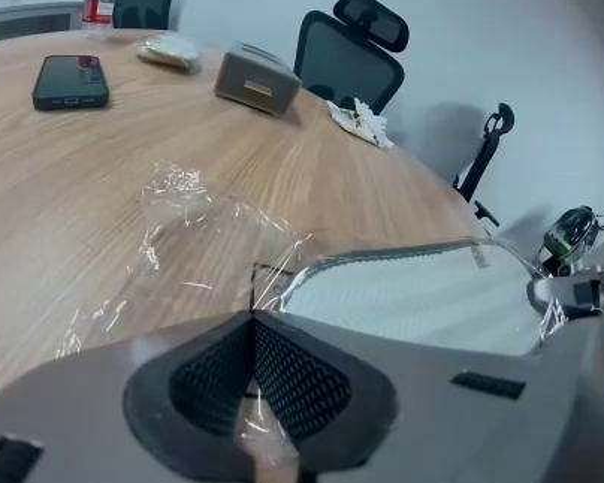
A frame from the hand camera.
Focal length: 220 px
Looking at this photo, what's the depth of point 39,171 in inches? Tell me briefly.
3.1 inches or so.
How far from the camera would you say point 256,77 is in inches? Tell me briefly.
The depth is 10.3 inches.
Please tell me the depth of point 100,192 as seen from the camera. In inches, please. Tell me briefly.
About 4.0 inches from the camera.
